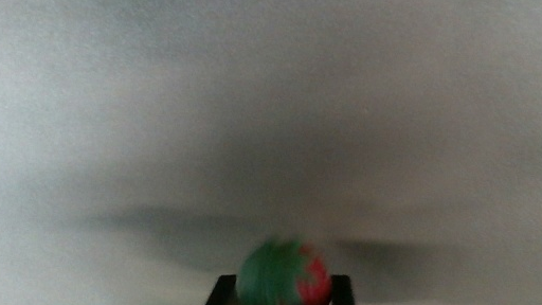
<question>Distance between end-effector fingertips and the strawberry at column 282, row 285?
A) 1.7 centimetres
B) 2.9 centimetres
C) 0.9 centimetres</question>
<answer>B</answer>
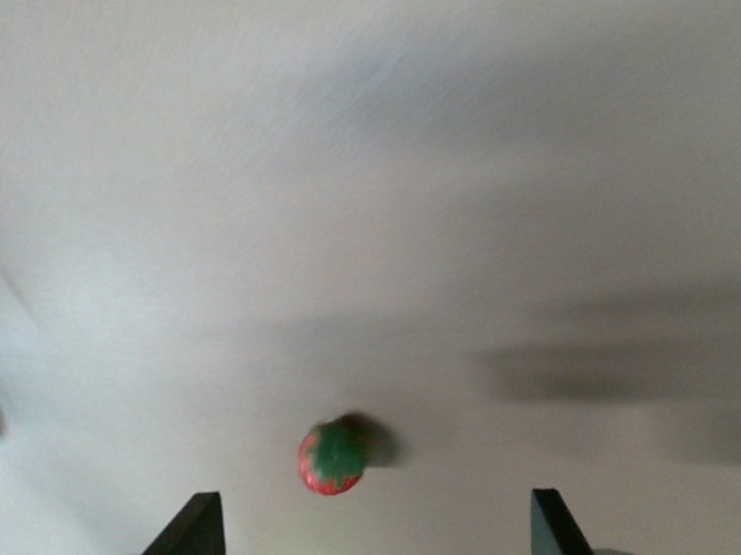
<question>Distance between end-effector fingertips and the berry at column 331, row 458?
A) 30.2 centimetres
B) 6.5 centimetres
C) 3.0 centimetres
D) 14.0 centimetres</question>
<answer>B</answer>
